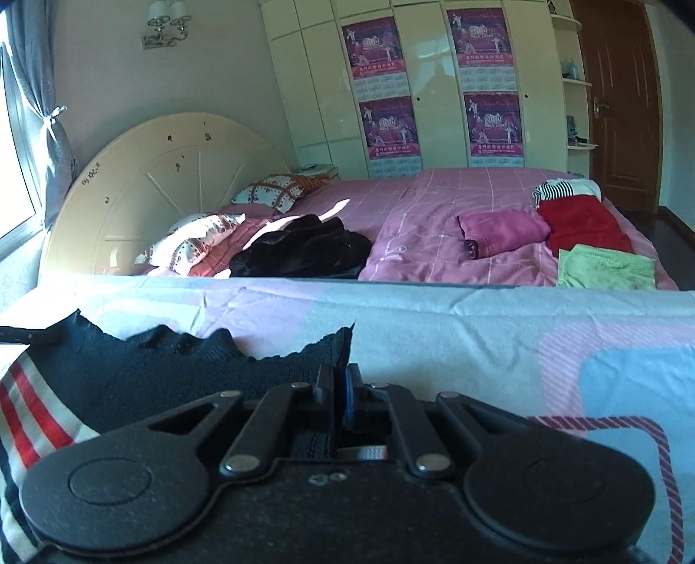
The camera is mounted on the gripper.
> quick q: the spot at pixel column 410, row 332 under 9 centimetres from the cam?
Nope.
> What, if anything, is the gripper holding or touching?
A dark knitted garment.
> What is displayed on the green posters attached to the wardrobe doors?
The posters are purple, not green; they show figures and calendar grids.
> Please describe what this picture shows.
The picture shows a black robotic gripper at a dark garment with red and white stripes on a pale patterned surface, with a bed holding pillows and folded clothes, a cream wardrobe and a brown door behind it.
